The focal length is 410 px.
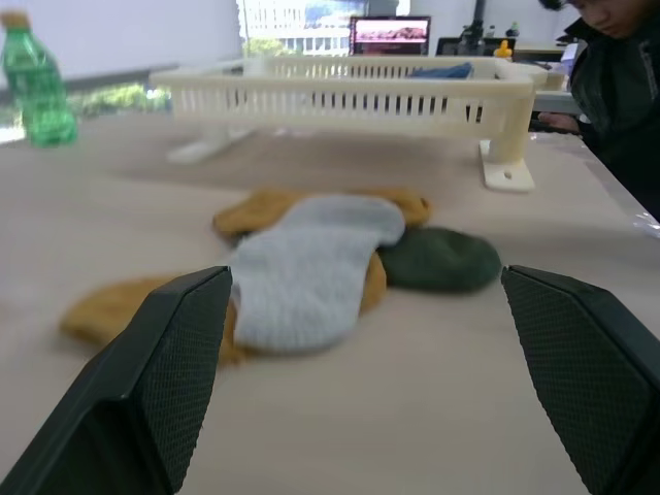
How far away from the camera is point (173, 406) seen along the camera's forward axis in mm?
67

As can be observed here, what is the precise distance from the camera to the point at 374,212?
27.8cm

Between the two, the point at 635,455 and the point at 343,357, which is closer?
the point at 635,455

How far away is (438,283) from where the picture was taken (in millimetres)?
222

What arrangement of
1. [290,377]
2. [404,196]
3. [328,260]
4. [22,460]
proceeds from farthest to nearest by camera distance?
[404,196]
[328,260]
[290,377]
[22,460]

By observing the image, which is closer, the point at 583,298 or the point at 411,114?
the point at 583,298

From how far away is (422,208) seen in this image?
0.30 meters

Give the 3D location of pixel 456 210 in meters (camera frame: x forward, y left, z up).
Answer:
(0.308, -0.095, 0.029)

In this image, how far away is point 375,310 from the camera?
0.20m

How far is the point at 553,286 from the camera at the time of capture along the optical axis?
8.2cm

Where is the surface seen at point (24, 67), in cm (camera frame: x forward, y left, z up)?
(50.0, 38.1, 22.6)

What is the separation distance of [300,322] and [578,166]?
1.216ft

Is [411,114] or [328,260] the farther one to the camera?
[411,114]

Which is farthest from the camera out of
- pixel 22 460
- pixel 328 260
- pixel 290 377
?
pixel 328 260

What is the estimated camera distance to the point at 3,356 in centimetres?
17.9

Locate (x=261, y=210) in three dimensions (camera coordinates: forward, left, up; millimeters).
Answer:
(295, 50, 28)

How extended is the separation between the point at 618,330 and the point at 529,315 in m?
0.03

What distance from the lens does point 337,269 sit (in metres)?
0.22

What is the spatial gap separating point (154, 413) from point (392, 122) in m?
0.37

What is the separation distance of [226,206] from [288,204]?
0.159 feet

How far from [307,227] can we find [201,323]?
0.612 feet

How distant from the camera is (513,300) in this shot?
0.10 metres

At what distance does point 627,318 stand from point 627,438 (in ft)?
0.06
